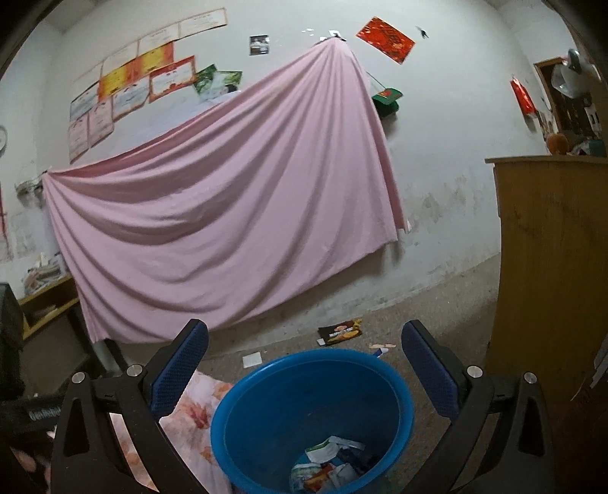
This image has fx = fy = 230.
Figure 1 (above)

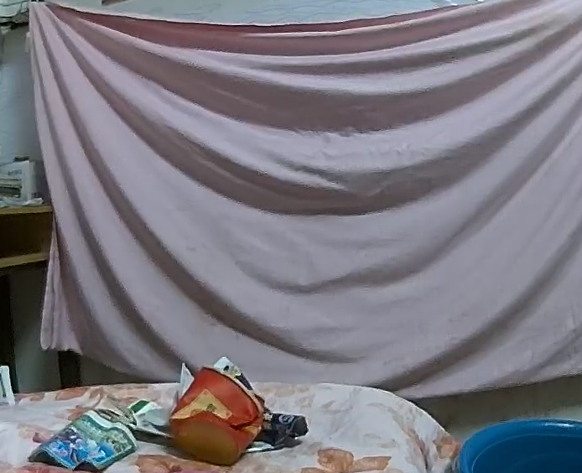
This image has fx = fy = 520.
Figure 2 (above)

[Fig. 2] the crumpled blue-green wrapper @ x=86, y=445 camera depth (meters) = 0.331
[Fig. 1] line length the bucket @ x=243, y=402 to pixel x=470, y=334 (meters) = 0.983
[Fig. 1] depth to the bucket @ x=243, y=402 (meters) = 0.301
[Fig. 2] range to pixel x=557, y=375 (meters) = 1.105
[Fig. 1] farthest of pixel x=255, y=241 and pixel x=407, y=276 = pixel x=407, y=276
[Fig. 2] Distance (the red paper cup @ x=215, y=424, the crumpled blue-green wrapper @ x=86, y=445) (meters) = 0.098
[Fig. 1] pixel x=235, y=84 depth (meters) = 0.884
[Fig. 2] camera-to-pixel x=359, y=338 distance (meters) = 1.200
